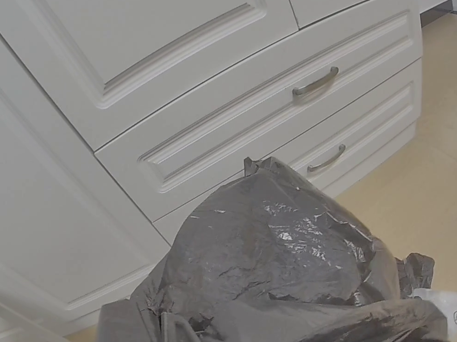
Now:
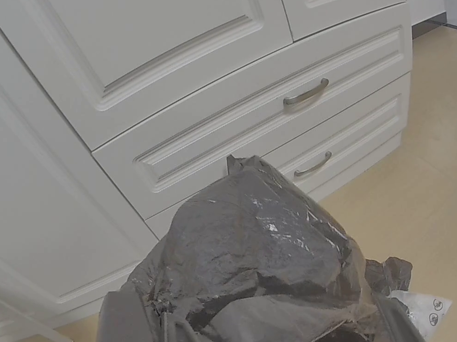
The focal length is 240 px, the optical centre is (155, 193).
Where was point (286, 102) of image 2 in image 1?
[295, 93]
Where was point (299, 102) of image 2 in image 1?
[309, 92]
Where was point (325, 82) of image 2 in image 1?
[334, 70]
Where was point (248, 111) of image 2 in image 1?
[256, 103]
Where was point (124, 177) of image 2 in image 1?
[129, 177]
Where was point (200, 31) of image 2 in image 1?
[200, 21]
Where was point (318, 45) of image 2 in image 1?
[325, 32]
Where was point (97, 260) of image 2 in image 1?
[105, 265]
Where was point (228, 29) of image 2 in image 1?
[229, 18]
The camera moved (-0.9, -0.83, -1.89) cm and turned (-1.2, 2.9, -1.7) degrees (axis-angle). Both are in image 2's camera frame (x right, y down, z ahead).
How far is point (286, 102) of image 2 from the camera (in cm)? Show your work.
Same point in image 1: (295, 93)
Lens distortion: too large to triangulate
Depth ≈ 39.0 cm
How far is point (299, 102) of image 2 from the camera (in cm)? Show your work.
Same point in image 1: (309, 92)
Lens distortion: too large to triangulate
Depth ≈ 40.0 cm
